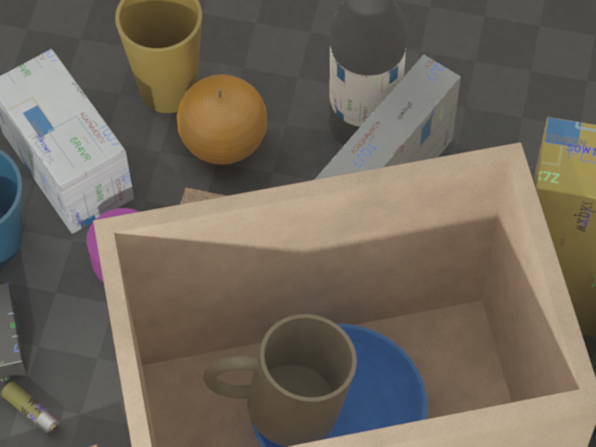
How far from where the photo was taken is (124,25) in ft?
4.632

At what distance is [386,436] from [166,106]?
46.8cm

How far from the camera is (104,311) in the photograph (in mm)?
1384

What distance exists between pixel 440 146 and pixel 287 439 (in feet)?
1.016

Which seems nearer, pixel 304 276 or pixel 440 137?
pixel 304 276

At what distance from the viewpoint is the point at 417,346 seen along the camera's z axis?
4.473 ft

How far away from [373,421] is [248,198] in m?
0.243

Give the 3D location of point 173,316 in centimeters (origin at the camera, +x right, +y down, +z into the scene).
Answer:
(-9.3, 7.0, 129.5)

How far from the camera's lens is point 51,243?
1.415 m

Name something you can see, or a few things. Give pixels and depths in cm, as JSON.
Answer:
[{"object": "box", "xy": [63, 141], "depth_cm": 137.0}, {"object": "cup", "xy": [162, 30], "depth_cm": 145.7}]

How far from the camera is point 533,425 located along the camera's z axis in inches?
43.87

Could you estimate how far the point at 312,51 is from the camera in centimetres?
150.5

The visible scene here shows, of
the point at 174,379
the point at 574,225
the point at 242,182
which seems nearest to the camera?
the point at 574,225

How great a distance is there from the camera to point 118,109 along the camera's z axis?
1.478 meters

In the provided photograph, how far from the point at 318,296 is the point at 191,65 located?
23.8cm

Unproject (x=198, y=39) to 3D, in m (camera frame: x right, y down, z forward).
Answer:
(-0.081, -0.149, 1.405)

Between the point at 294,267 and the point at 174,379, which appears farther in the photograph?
the point at 174,379

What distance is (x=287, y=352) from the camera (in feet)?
4.225
